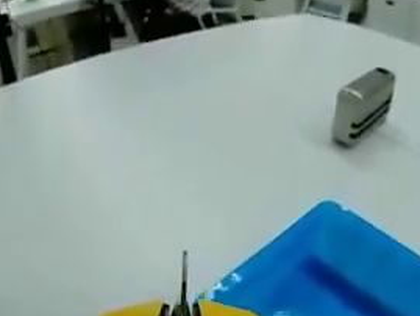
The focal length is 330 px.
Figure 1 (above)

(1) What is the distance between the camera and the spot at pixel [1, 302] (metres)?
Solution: 0.193
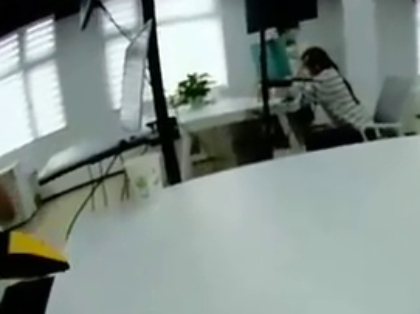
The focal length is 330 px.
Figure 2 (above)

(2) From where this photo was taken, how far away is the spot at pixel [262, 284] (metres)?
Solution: 0.296
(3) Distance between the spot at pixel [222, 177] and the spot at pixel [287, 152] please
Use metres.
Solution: 1.728
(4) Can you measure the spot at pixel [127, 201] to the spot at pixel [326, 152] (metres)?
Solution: 0.451
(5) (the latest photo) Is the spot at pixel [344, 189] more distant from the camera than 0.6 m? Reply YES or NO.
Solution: NO.
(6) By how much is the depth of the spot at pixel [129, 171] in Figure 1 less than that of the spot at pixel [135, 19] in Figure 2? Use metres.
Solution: 3.649
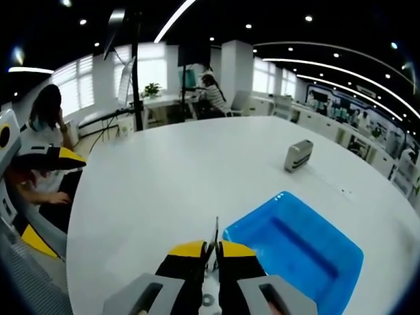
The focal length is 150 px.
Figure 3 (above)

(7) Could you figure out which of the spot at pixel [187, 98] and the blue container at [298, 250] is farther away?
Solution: spot at pixel [187, 98]
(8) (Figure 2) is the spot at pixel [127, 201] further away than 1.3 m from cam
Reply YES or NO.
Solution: NO.
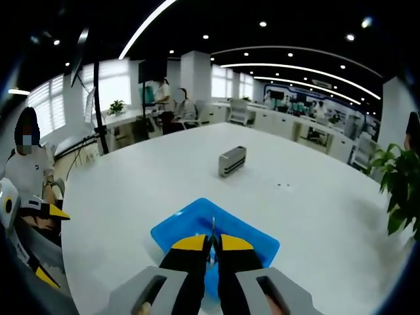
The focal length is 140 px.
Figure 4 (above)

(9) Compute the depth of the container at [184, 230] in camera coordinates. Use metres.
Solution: 0.243
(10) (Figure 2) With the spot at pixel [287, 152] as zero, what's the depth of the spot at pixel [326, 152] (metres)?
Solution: -1.585
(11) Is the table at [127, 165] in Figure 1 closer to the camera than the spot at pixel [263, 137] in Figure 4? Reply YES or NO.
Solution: YES.
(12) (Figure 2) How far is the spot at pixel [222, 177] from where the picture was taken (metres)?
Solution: 0.668
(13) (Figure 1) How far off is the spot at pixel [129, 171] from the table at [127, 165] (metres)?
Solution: 0.012
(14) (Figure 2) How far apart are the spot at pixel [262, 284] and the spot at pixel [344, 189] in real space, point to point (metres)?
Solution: 0.261
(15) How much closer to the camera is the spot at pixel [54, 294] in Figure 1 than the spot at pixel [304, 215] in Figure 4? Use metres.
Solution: 0.068
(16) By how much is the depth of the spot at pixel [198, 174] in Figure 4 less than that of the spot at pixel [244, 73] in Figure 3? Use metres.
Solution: 3.189
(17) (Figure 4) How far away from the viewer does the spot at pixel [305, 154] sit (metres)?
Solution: 0.614
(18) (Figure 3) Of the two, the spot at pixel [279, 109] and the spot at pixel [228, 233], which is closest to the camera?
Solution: spot at pixel [228, 233]
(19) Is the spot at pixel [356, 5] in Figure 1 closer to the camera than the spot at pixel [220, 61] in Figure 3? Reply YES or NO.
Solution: YES.
